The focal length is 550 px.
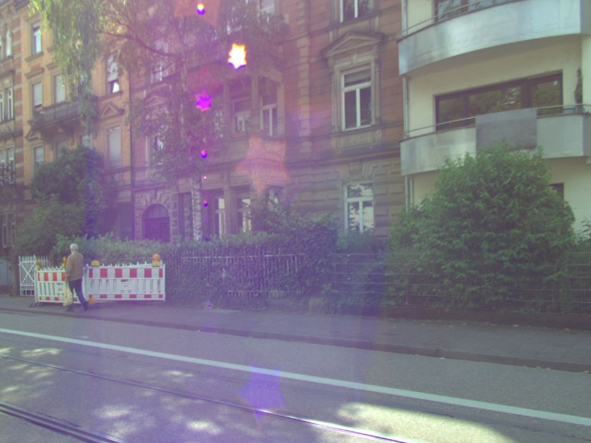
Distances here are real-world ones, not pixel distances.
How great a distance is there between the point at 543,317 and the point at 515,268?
0.90 metres

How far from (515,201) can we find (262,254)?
550 centimetres

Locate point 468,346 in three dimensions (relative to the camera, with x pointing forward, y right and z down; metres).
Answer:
(8.36, 2.45, 1.77)

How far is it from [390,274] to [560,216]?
124 inches

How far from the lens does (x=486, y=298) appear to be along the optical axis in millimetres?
10687

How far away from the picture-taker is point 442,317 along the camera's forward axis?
10984 mm

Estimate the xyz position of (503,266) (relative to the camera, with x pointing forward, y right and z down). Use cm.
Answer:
(1059, 367, 81)

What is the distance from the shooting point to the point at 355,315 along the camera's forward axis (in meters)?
11.9

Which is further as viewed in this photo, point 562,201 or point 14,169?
point 14,169

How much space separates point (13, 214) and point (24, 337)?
2357cm

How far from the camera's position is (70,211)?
73.6ft

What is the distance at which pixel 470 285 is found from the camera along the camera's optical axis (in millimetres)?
10869

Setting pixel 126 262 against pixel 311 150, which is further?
pixel 311 150

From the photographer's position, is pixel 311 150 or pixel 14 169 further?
pixel 14 169

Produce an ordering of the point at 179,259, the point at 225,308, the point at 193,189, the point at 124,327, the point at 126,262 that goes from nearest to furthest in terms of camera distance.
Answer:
1. the point at 124,327
2. the point at 225,308
3. the point at 179,259
4. the point at 126,262
5. the point at 193,189

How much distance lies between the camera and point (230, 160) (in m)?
18.8

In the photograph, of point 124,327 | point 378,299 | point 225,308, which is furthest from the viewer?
point 225,308

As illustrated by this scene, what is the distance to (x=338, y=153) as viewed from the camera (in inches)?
741

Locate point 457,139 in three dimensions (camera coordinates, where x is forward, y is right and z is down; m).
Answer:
(15.45, 4.15, -2.07)

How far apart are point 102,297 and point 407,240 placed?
321 inches

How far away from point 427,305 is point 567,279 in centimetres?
240

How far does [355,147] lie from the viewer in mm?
18604

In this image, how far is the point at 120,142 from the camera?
81.4 ft
